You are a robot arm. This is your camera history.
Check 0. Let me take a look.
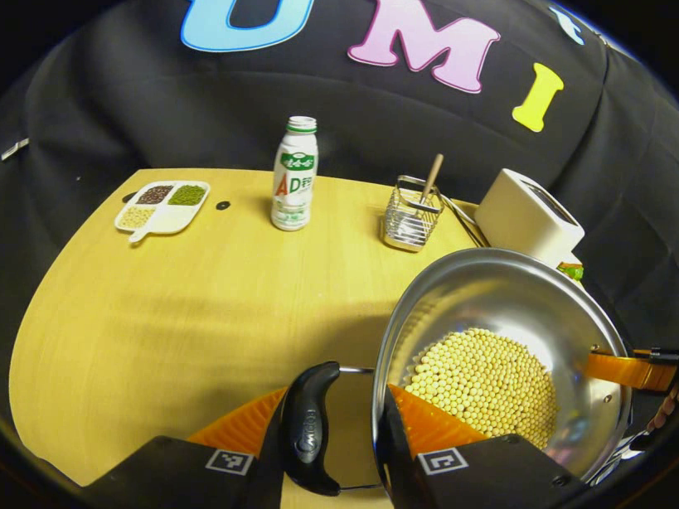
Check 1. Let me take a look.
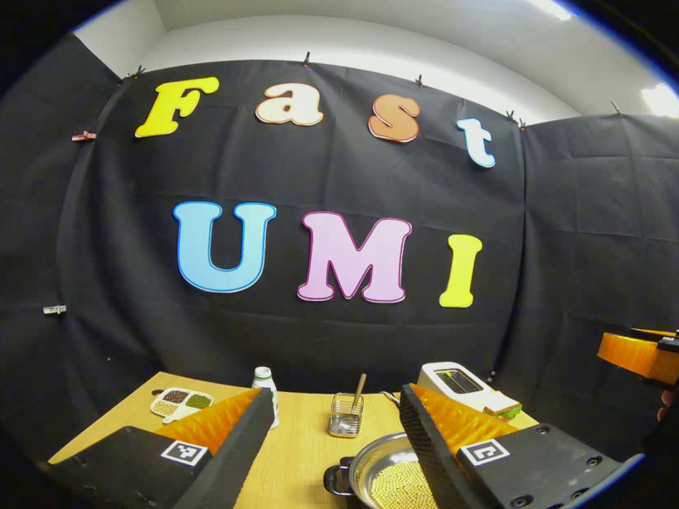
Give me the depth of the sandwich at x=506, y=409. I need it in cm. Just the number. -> 47.3
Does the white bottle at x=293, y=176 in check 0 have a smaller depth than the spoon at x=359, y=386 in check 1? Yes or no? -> Yes
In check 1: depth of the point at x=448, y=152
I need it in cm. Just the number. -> 89.4
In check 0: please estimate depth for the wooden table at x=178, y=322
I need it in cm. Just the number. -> 26.5
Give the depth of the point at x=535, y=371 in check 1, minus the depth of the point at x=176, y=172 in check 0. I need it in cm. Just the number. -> 20.4
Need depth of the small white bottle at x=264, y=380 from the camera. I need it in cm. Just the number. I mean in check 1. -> 50.4
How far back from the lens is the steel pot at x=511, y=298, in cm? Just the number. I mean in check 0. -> 21.2
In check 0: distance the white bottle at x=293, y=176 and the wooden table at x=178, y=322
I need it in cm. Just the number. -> 26.5
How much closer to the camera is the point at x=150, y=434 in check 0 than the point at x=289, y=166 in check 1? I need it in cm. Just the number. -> 65.8
